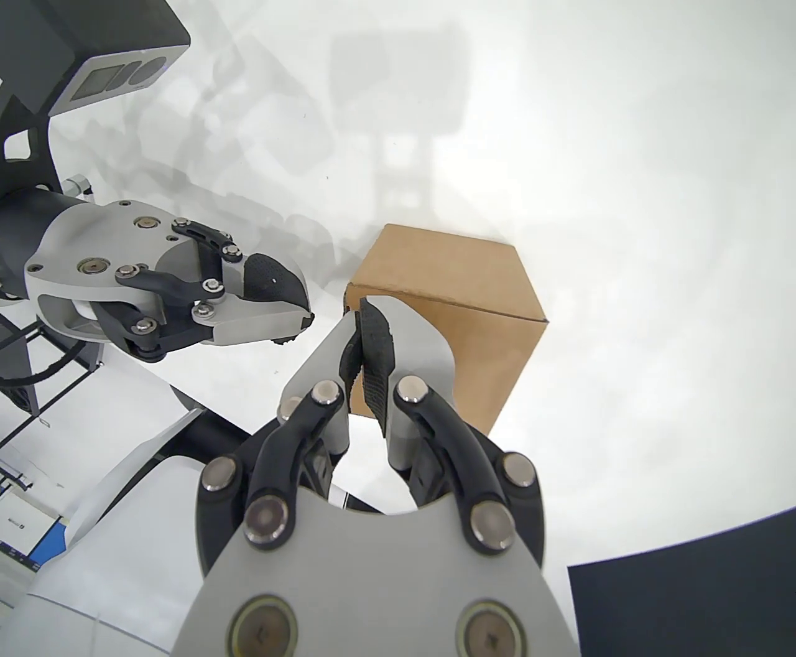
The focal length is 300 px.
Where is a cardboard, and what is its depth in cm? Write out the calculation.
Position in the image: (474, 288)
Edges: (366, 255), (528, 359)
Span in the image = √((528 - 366)² + (359 - 255)²) = 193 px
Real span ≈ 8.6 cm
Distance from the camera = focal length · real span / span in the image = 300 · 8.6 / 193 = 13.4 cm
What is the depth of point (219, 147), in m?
0.182
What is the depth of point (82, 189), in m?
0.180
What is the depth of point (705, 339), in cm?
18.7
